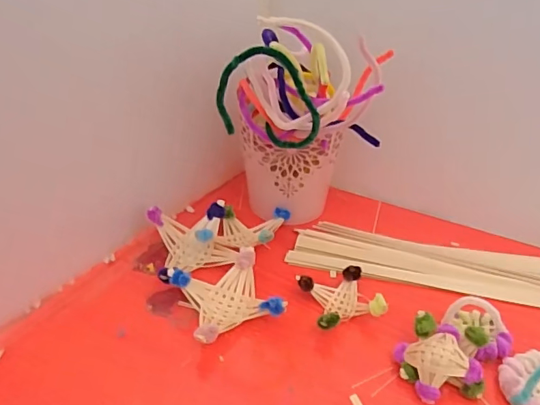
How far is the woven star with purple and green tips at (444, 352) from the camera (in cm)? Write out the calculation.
Edges: (427, 312), (428, 404)
Real span ≈ 7.6 cm
Apparent span = sqrt((428 - 427)^2 + (404 - 312)^2) = 92 px
Focal length ≈ 490 px
Distance from the camera = focal length * real span / apparent span = 490 * 7.6 / 92 = 40.5 cm
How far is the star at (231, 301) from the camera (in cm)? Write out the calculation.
Edges: (194, 338), (285, 301)
Real span ≈ 8.9 cm
Apparent span = sqrt((285 - 194)^2 + (338 - 301)^2) = 98 px
Distance from the camera = focal length * real span / apparent span = 490 * 8.9 / 98 = 44.5 cm
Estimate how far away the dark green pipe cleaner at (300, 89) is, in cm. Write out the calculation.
Edges: (216, 107), (316, 107)
Real span ≈ 9.0 cm
Apparent span = 316 - 216 = 100 px
Distance from the camera = focal length * real span / apparent span = 490 * 9.0 / 100 = 44.1 cm
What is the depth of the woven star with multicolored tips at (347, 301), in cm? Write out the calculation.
Edges: (317, 321), (387, 304)
Real span ≈ 6.8 cm
Apparent span = sqrt((387 - 317)^2 + (321 - 304)^2) = 72 px
Distance from the camera = focal length * real span / apparent span = 490 * 6.8 / 72 = 46.3 cm
